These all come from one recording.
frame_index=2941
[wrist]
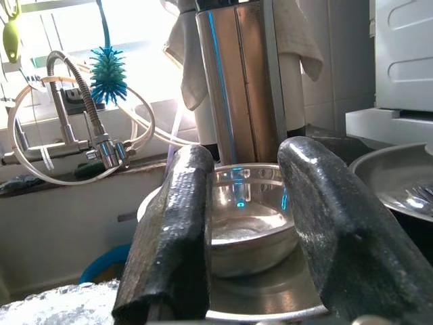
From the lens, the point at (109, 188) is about 56.5 centimetres away.
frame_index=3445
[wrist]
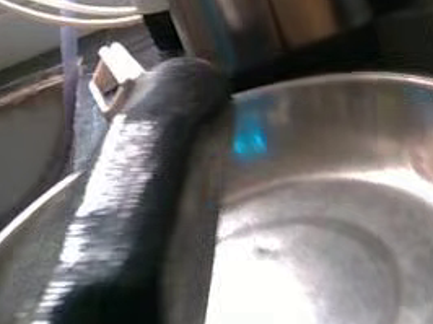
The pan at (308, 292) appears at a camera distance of 19.9 centimetres.
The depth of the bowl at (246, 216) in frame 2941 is 23.9 centimetres.
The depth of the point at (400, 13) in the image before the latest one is 40.9 centimetres.
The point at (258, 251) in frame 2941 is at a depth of 17.1 centimetres.
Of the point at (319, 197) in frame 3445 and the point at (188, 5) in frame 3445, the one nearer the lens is the point at (319, 197) in frame 3445.
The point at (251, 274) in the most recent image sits 21.5 centimetres from the camera.
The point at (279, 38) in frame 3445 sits 33.5 centimetres from the camera.
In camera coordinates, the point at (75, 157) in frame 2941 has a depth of 57.4 centimetres.
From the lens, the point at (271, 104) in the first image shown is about 37.2 centimetres away.
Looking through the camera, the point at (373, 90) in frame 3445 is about 21.0 centimetres away.
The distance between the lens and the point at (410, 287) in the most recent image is 18.6 centimetres.
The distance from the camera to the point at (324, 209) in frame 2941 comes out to 6.1 centimetres.
